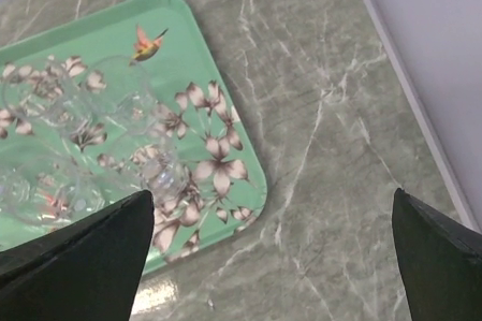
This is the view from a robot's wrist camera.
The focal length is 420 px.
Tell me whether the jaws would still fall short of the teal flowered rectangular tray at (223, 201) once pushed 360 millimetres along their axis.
No
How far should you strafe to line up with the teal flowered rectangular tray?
58 millimetres left.
